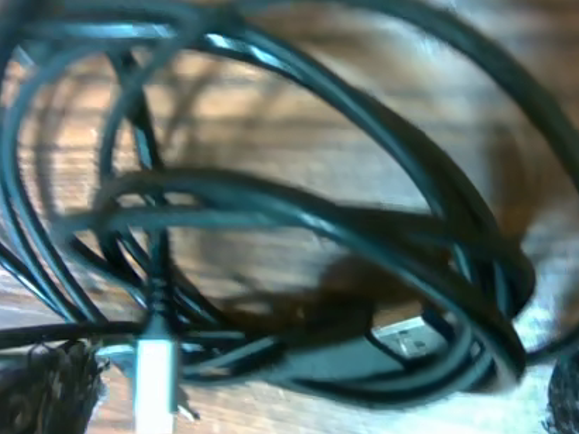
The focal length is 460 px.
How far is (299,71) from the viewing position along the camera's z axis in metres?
0.089

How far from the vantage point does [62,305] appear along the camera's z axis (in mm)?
162

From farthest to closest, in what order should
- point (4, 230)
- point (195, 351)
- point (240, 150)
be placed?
point (4, 230) → point (195, 351) → point (240, 150)

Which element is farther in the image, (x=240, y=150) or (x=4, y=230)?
(x=4, y=230)

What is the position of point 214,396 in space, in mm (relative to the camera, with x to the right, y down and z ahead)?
(-25, 61, 161)

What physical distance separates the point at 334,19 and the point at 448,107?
1.12 inches

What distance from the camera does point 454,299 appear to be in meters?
0.083

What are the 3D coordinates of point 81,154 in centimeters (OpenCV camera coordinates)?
(-5.9, -1.8, 13.4)

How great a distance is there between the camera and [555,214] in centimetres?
8.7

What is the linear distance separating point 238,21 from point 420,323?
0.076 meters

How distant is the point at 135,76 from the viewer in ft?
0.347

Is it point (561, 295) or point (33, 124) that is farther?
point (33, 124)

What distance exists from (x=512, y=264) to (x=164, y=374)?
0.264 ft

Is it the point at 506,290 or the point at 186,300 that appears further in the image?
the point at 186,300

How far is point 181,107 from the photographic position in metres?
0.113

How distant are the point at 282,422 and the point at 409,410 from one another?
1.80 inches

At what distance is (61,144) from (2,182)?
0.089ft

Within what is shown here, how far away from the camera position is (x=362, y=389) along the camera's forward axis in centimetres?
11.9

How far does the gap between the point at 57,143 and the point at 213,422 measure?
0.352 feet

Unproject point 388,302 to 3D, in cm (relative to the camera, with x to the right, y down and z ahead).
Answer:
(2.4, 2.1, 11.2)

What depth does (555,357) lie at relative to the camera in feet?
0.326

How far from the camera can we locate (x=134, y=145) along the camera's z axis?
12.2 cm

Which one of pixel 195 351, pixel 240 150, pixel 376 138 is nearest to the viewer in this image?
pixel 376 138
